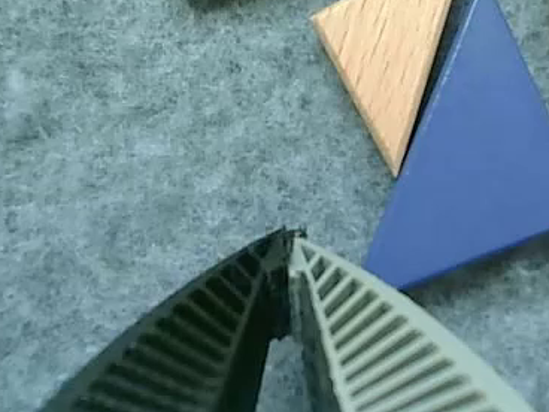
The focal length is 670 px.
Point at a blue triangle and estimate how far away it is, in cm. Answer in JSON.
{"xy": [487, 181], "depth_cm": 12.0}
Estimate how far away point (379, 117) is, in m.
0.123
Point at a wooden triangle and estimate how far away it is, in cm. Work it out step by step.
Position in the image: (381, 32)
Edge pixels: (314, 16), (434, 53)
Apparent span = √((434 − 314)² + (53 − 16)²) = 126 px
Real span ≈ 2.3 cm
Depth = focal length × real span ÷ apparent span = 670 × 2.3 ÷ 126 = 12.2 cm
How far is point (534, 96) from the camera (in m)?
0.121
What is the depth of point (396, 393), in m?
0.086
